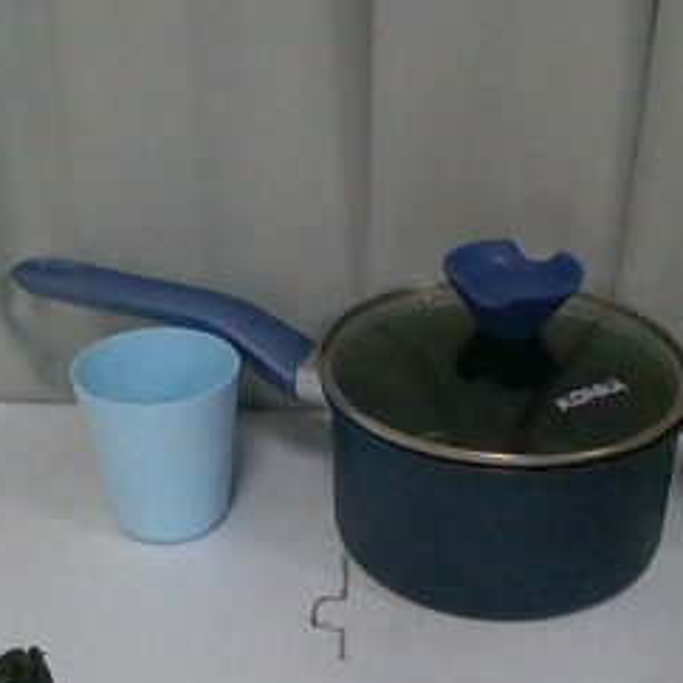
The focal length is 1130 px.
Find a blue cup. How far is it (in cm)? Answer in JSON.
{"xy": [173, 484], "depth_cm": 51.9}
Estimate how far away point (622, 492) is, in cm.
47.1
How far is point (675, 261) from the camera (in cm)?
57.0
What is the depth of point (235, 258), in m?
0.575
